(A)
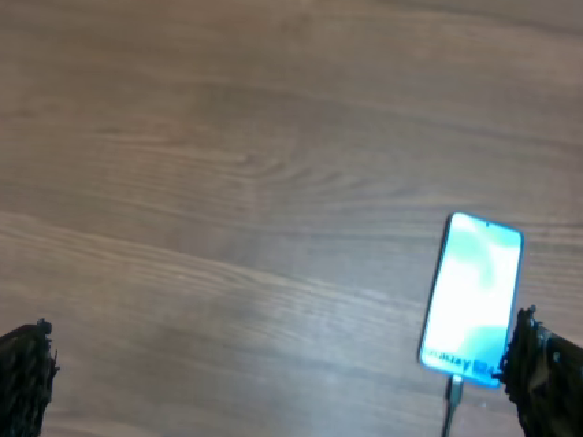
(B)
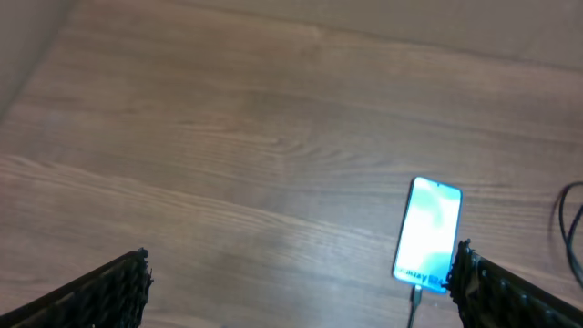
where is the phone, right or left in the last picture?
Right
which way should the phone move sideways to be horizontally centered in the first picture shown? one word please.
Left
